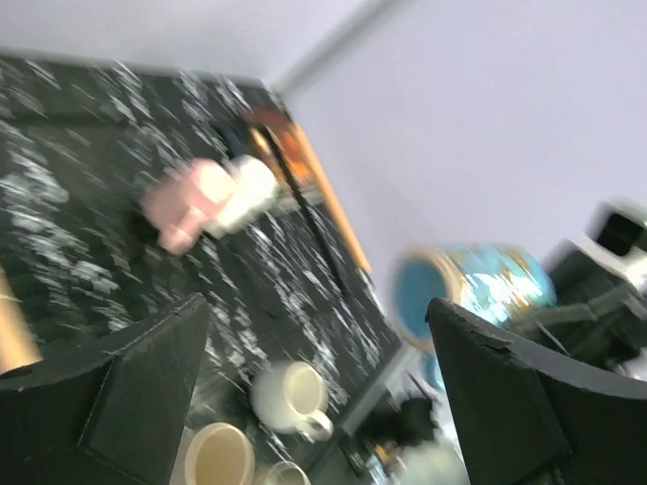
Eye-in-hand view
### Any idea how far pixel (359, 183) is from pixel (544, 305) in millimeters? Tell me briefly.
About 700 mm.

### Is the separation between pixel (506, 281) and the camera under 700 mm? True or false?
true

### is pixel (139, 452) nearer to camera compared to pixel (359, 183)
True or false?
true

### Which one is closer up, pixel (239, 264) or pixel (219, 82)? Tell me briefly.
Pixel (239, 264), I think.

